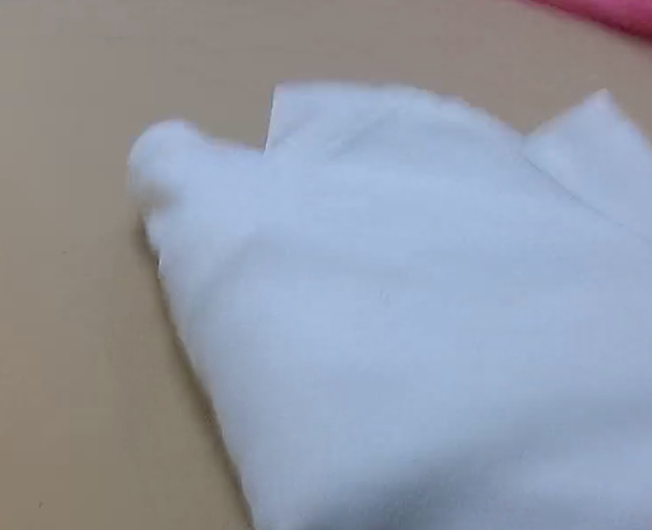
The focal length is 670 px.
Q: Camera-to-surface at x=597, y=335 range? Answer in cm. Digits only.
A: 19.3
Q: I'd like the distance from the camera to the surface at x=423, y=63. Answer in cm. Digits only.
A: 54.7
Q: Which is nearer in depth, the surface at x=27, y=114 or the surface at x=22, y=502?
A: surface at x=22, y=502
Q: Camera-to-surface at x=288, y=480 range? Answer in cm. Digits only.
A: 15.4
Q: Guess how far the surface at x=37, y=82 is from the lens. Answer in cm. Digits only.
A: 46.3
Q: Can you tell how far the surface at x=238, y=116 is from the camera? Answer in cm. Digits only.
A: 41.0
